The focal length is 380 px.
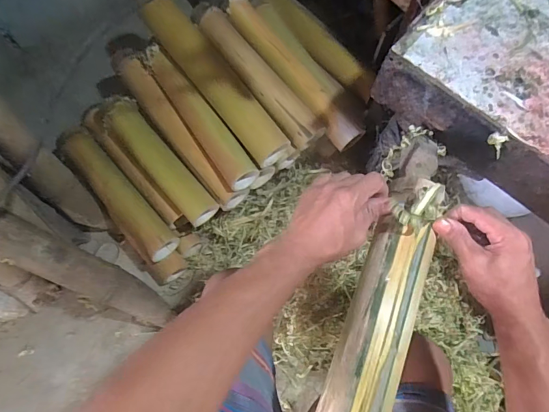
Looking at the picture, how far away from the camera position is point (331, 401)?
36.1 centimetres

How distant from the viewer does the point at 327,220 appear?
1.286 ft

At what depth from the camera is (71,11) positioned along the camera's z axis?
3.633 feet

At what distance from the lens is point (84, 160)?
33.23 inches

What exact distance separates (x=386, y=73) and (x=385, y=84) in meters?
0.020

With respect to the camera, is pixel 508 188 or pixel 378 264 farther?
pixel 508 188

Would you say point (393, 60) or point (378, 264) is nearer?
point (378, 264)

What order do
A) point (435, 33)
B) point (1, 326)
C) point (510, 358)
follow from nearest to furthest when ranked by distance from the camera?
point (510, 358), point (435, 33), point (1, 326)

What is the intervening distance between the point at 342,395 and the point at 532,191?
15.96 inches

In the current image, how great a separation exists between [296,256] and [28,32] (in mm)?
1077

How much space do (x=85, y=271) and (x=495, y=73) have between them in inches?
29.36

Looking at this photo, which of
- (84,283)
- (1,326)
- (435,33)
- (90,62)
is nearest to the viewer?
(435,33)

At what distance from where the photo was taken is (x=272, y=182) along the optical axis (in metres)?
0.943

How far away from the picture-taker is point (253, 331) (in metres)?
0.337

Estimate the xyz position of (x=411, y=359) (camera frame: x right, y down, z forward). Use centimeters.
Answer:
(21.2, 23.7, 56.7)

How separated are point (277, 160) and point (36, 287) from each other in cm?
56.6

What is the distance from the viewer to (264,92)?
2.655 ft

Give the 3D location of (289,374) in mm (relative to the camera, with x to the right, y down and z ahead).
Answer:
(34, 383, 846)

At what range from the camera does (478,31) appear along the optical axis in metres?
0.533

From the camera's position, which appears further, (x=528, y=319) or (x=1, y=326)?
(x=1, y=326)

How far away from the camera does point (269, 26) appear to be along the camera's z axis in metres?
0.872

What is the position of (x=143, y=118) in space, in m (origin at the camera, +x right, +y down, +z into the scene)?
(-0.291, -0.194, 0.879)

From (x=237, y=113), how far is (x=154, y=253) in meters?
0.346
